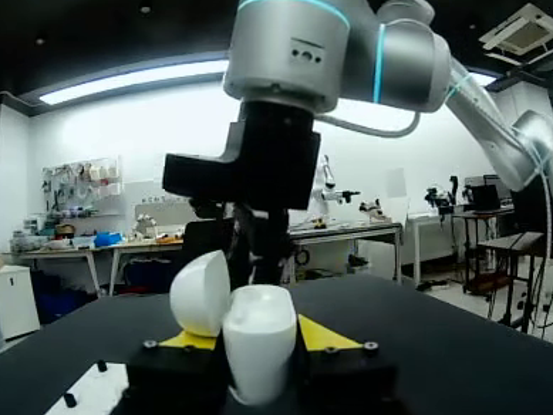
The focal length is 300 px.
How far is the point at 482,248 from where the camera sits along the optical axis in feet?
2.74

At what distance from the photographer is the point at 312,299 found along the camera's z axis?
0.56m

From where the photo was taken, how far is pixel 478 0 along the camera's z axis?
2.37 meters

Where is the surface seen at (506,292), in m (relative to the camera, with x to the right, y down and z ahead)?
(2.126, 0.776, 2.078)

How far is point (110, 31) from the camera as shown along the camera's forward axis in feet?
8.53

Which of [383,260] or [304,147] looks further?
[383,260]

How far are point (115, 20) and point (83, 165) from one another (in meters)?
1.75

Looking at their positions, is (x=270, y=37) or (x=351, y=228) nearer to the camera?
(x=270, y=37)

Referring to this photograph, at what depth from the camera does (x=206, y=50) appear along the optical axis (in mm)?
2718

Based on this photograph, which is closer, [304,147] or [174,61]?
[304,147]

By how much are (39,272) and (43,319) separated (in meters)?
0.65

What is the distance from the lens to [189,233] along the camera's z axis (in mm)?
1983

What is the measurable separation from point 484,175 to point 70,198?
5.23 metres

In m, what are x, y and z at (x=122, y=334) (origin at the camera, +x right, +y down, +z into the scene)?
(-0.241, 0.203, 0.399)

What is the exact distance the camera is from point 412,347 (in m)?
0.30

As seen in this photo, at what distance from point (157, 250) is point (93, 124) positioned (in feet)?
6.25

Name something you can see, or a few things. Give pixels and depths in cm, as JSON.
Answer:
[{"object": "open case", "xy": [255, 337], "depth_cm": 9.0}]

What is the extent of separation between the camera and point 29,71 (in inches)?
97.60
